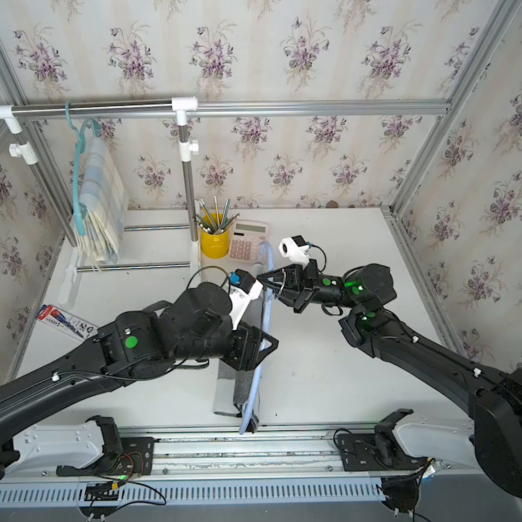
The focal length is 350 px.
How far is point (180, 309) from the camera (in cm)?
45.0
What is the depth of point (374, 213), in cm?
124.2
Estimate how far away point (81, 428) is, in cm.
60.5
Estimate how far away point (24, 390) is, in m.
0.403
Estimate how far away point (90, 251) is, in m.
0.908
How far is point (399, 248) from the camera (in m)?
1.141
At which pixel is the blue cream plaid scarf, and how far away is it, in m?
(104, 205), 0.849 m
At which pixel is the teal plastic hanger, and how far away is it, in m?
(81, 209), 0.775 m
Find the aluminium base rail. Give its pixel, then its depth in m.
(247, 465), 0.736 m
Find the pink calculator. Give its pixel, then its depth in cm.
(245, 236), 112.5 cm
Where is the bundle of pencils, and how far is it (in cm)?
(215, 221), 107.0 cm
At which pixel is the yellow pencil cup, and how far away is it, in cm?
(212, 246), 103.5 cm
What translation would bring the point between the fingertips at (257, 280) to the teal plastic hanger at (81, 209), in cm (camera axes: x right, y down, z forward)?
-38.0, -14.3, 13.6
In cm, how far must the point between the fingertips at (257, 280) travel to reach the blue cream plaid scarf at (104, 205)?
44.3
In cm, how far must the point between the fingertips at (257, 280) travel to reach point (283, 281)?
6.3
